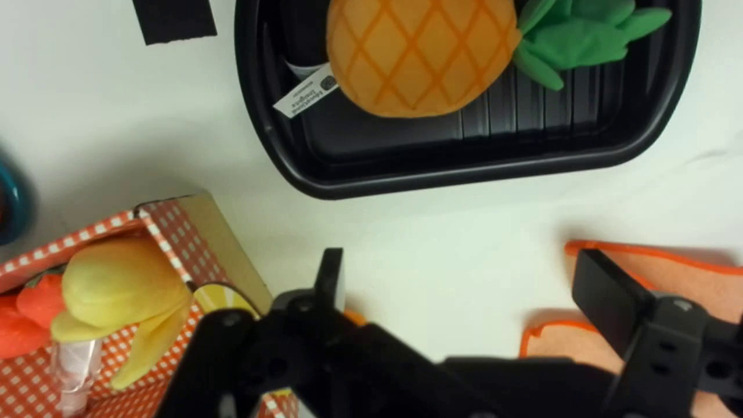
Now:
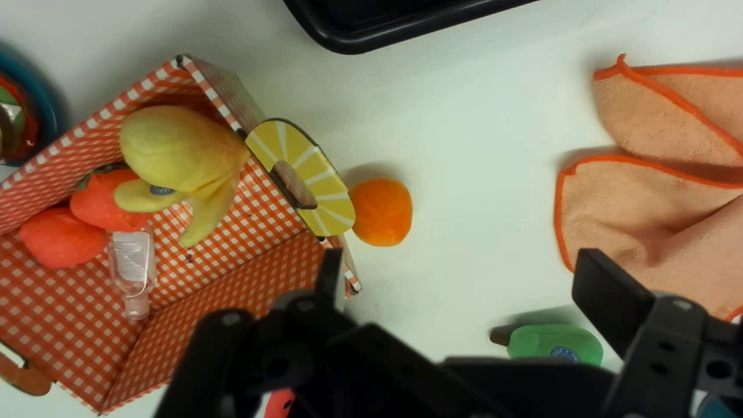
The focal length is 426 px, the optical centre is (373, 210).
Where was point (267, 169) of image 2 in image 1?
hidden
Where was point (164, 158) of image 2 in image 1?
[102, 309]
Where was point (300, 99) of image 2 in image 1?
[272, 223]
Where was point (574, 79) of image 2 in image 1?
[547, 244]
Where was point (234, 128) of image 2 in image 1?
[184, 279]
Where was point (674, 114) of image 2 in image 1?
hidden
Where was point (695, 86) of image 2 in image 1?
[666, 270]
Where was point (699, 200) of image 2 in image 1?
hidden
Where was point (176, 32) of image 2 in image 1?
[156, 146]
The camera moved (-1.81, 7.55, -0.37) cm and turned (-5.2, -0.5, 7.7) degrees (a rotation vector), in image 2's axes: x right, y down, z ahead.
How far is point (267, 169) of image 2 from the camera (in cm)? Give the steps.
Same point in image 1: hidden, so can't triangulate
Depth by eye ≈ 24.7 cm
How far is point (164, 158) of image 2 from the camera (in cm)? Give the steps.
Same point in image 1: (102, 309)
Lens distortion: small
Corrected for the turn = (102, 309) rotated by (5.2, 0.5, -7.7) degrees = (125, 303)
Shift in y = 303 - 158 = 145 px
Pixels from centre = 303 - 210 = 93 px
Depth = (focal length * move down - pixels from centre * move ahead) / shift = (426 * 7.55 - 93 * (-0.37)) / 145 = (3216.3 - (-34.41)) / 145 = 3250.71 / 145 = 22.4 cm
